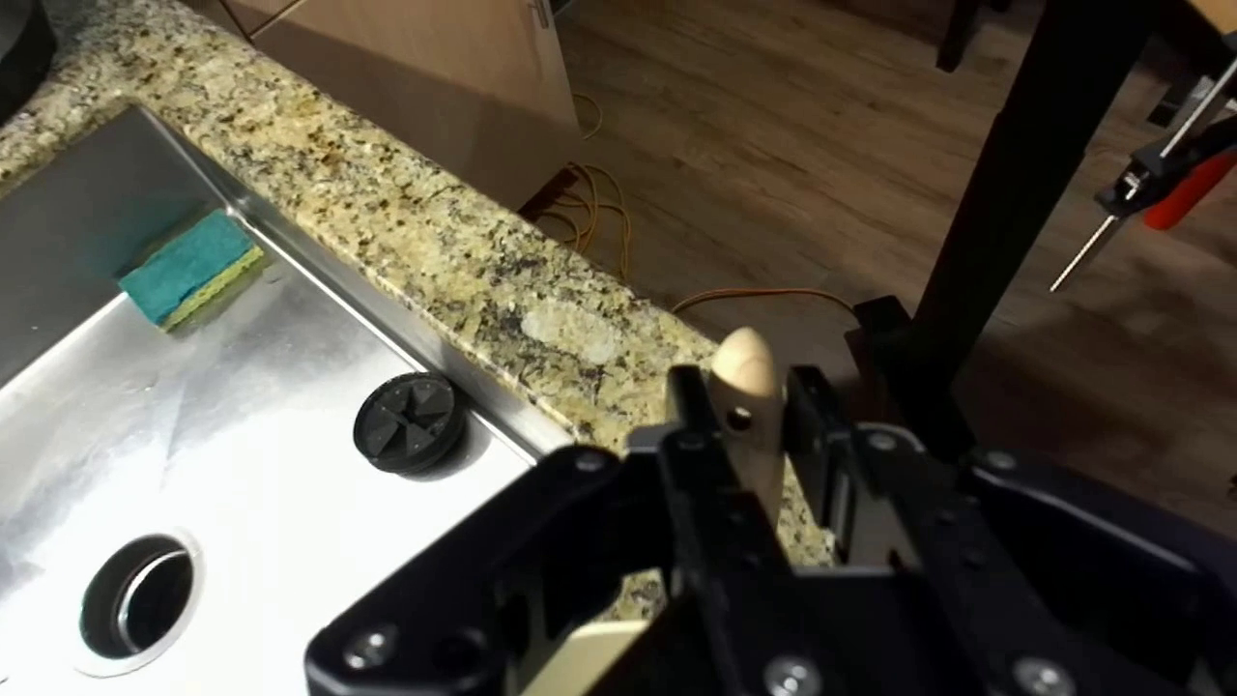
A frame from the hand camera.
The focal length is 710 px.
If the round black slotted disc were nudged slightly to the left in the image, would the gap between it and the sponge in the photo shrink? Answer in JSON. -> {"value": "yes"}
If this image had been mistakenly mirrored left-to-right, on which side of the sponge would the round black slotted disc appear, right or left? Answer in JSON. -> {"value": "left"}
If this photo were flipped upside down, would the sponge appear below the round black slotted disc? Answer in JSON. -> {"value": "yes"}
